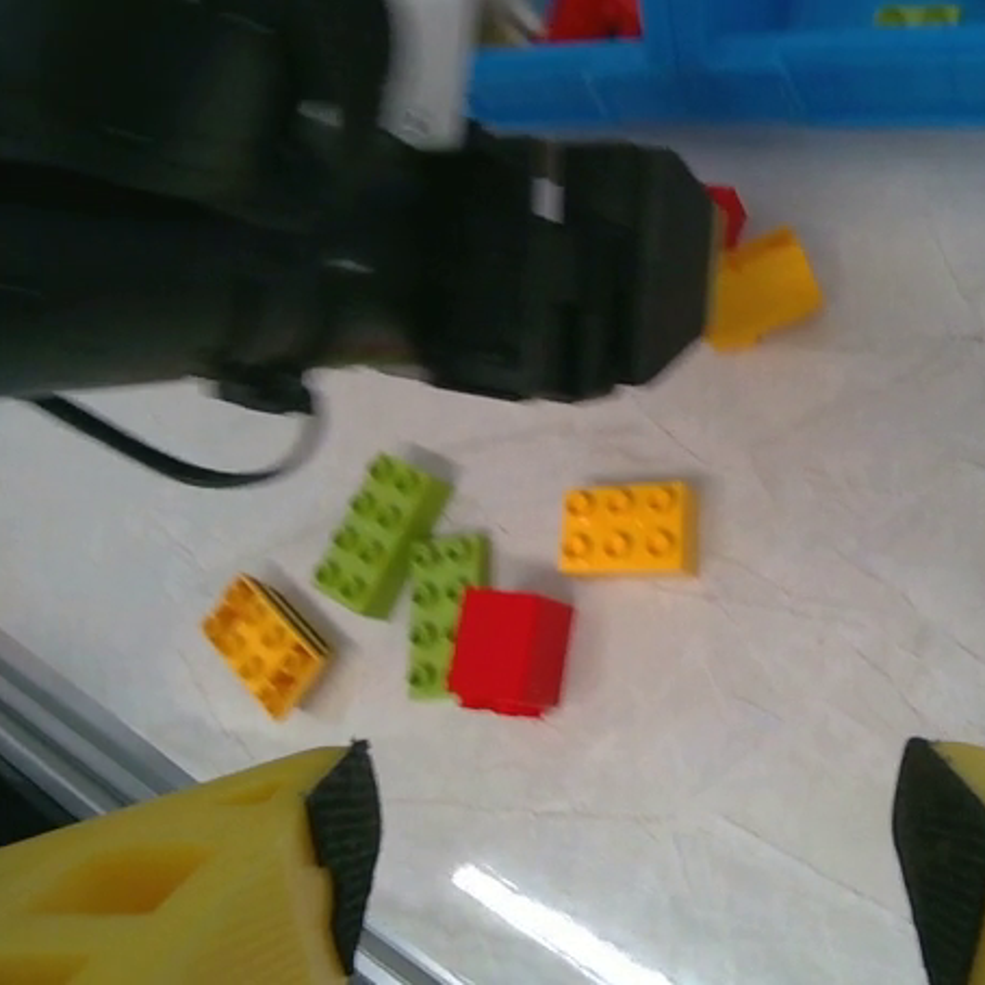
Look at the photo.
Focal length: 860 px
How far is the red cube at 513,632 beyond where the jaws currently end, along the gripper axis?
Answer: 6.9 inches
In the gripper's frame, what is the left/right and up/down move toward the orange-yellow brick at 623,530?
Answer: 0.1 inches left; 3.3 inches down
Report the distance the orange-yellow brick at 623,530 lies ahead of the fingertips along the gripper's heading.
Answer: 7.8 inches
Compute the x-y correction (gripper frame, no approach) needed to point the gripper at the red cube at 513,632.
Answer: 1.6 inches left; 4.4 inches down
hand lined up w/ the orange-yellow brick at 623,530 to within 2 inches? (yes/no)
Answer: no
